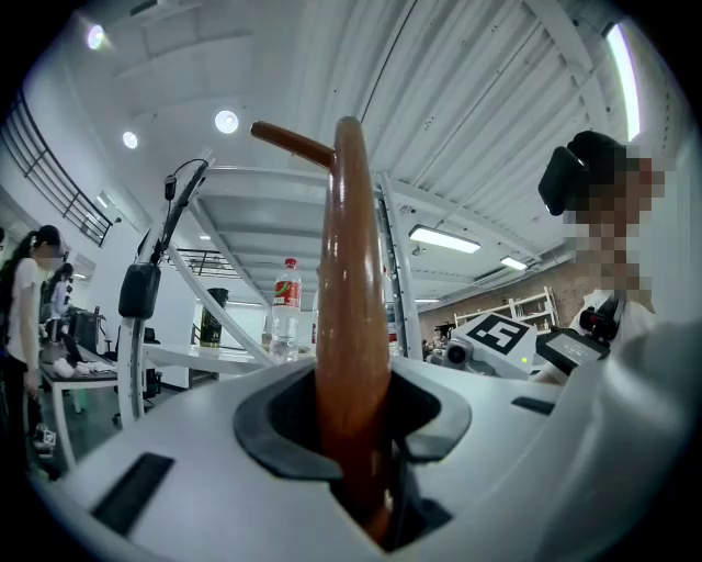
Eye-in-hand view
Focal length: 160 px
Input: how far away is the surface at (477, 228) from the camera in this shot
[metres]
Output: About 2.114 metres.
Input: Find the depth of the surface at (351, 400). [metres]
Output: About 0.066 metres.
Input: Tell me the distance between the surface at (349, 389) and the surface at (477, 228). [metres]
Output: About 2.923 metres.
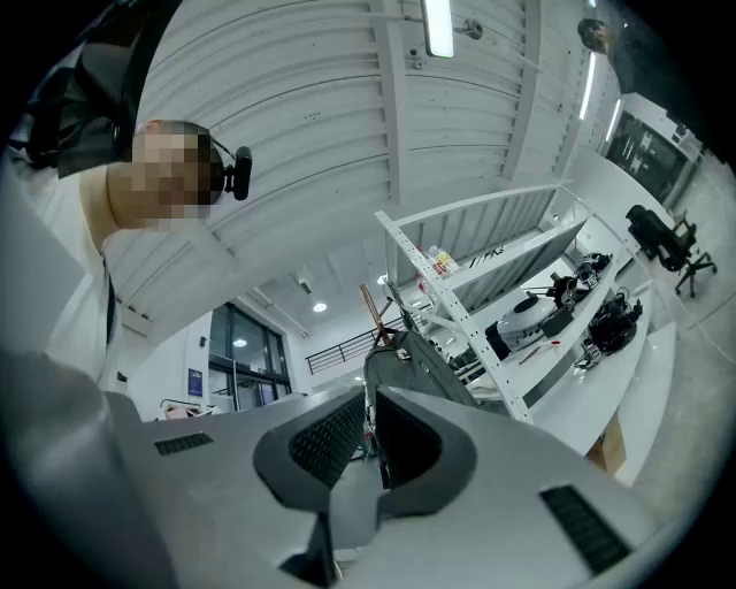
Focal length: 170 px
Input: how far away is the surface at (248, 396) from the camera in this shot
[metres]
Output: About 3.579 metres.
Input: Find the depth of the surface at (281, 385). [metres]
Output: About 5.198 metres.
Input: Tell me the distance between the surface at (248, 396) and the surface at (496, 380). [metres]
Output: About 5.173 metres.
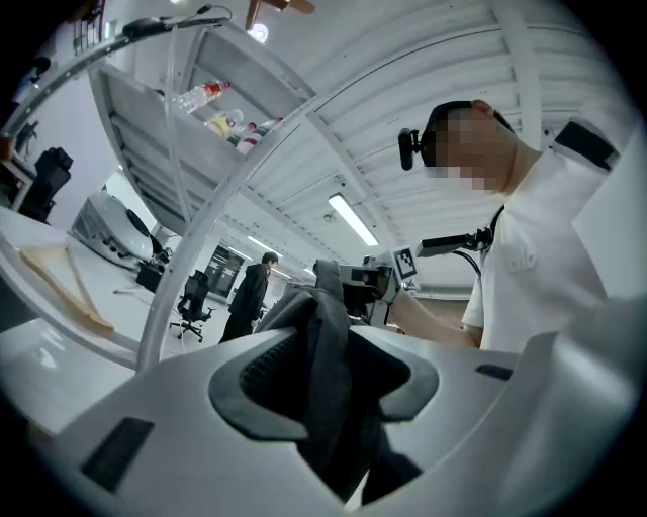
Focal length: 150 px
Input: how far away is the surface at (235, 310) from the camera in this shot
[metres]
Output: About 1.755 metres.
Input: Find the depth of the surface at (308, 128). [metres]
Output: About 1.324 metres.
Input: Tell me the distance between the surface at (243, 291) and the surface at (366, 125). [metres]
Output: About 2.464 metres.
